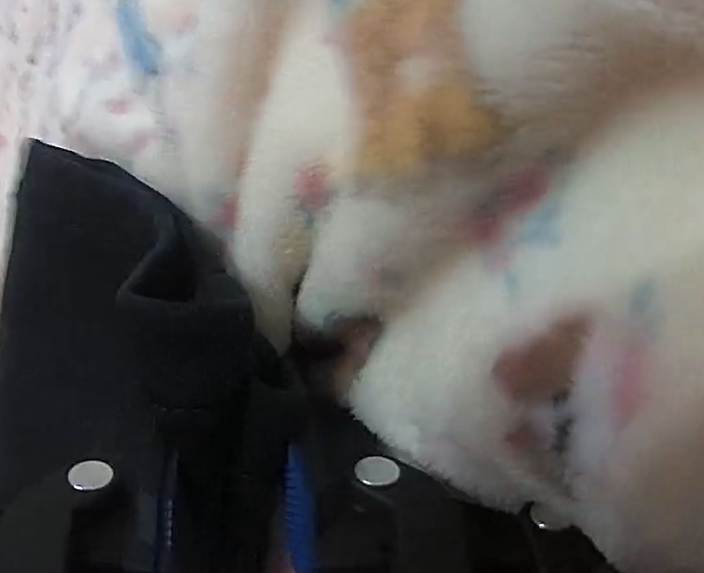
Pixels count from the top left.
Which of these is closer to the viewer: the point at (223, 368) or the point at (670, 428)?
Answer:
the point at (670, 428)
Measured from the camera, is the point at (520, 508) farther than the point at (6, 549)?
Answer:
yes
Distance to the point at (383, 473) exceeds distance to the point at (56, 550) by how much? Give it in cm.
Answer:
around 2.2 cm
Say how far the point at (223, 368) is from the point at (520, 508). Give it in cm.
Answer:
around 5.6 cm
